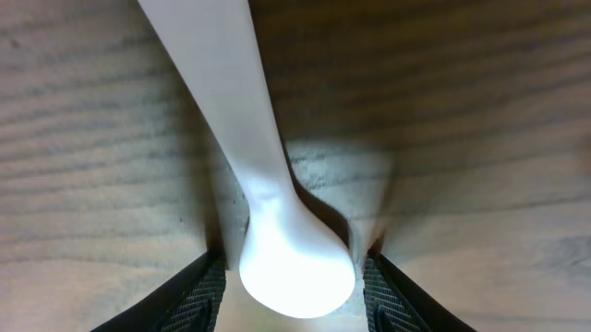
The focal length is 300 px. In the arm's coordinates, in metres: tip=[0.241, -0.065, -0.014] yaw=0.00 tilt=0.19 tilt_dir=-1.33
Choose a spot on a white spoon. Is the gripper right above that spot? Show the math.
White spoon: pixel (296, 263)
Where the gripper would land: (292, 274)
Error right in the picture ≈ 0.001 m
Error up in the picture ≈ 0.010 m
Picture right, in the arm's axes = (cos(yaw), sin(yaw)) = (cos(0.00), sin(0.00)) = (1.000, 0.000)
Picture up, in the arm's axes = (-sin(yaw), cos(yaw)) = (0.000, 1.000)
Move = error right · picture right + error up · picture up = 0.001 · (1.000, 0.000) + 0.010 · (0.000, 1.000) = (0.001, 0.010) m
Target = tip + move = (0.241, -0.065) + (0.001, 0.010) = (0.242, -0.055) m
Distance to move = √(0.001² + 0.010²) = 0.010 m
Lined up (within 0.02 m)? 0.010 < 0.02, so yes
